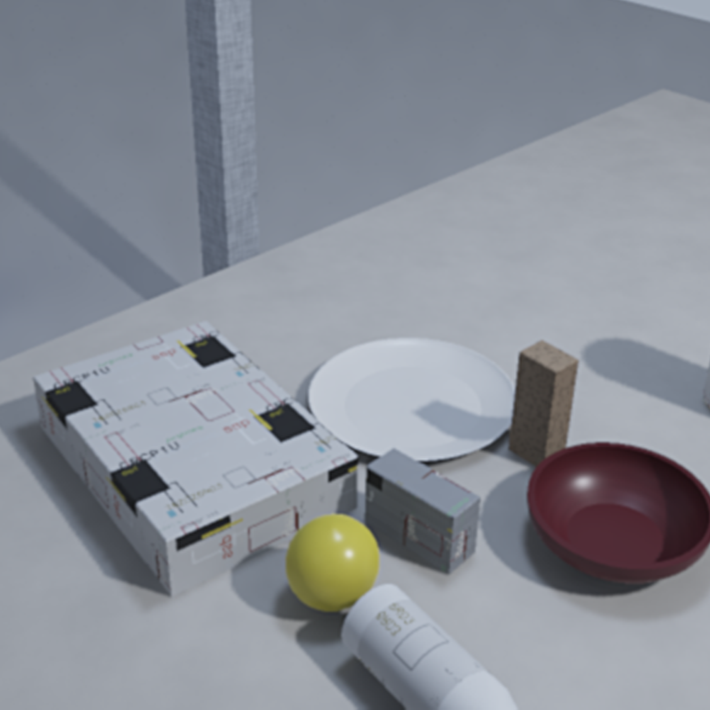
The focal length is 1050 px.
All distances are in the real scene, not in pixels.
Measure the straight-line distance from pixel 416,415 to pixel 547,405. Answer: 120 mm
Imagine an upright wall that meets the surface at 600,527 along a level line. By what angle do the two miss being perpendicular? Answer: 0 deg
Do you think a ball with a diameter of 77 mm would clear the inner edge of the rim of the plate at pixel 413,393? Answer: yes
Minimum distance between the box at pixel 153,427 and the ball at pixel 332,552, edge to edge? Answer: 28 mm
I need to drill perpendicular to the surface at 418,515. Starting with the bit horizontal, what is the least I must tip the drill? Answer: 0 deg
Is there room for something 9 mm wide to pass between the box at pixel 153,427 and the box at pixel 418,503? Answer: yes
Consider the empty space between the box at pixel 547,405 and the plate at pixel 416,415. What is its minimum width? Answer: 6 mm
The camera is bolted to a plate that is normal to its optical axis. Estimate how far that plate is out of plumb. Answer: 33 deg
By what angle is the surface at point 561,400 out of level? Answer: 90 deg
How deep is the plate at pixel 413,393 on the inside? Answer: 11 mm
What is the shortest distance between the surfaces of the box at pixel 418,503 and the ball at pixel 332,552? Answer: 34 mm
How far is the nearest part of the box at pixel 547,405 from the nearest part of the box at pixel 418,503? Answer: 98 mm
